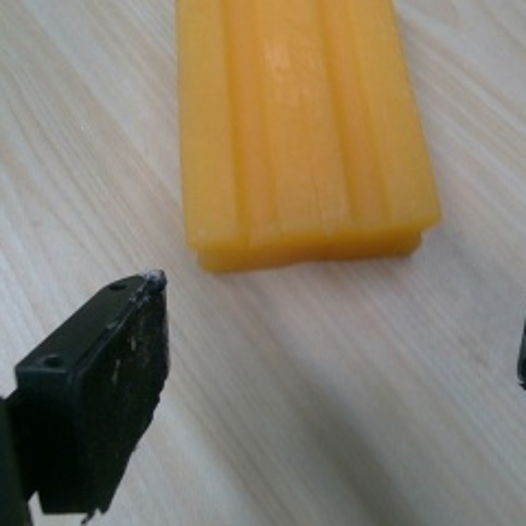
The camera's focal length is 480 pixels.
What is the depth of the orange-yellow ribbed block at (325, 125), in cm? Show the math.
Physical size ≈ 7.0 cm
Opposite edges: (181, 137), (417, 119)
Size in the image = √((417 - 181)² + (137 - 119)²) = 237 px
Distance = focal length · physical size / size in the image = 480 · 7.0 / 237 = 14.2 cm
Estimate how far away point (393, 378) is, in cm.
15.0
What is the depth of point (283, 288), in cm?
15.7
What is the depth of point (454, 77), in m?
0.18
